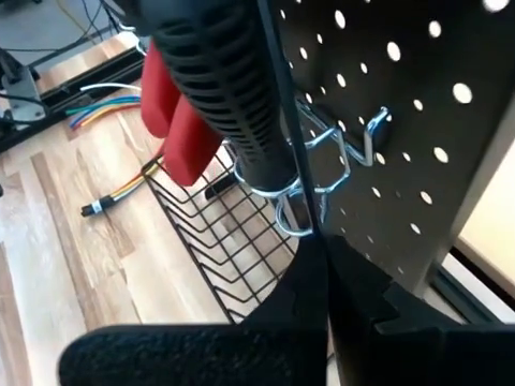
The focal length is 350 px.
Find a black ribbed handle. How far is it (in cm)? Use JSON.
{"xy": [221, 91], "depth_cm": 9.5}
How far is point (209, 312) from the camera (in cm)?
38.9
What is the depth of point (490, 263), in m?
0.378
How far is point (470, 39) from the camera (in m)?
0.098
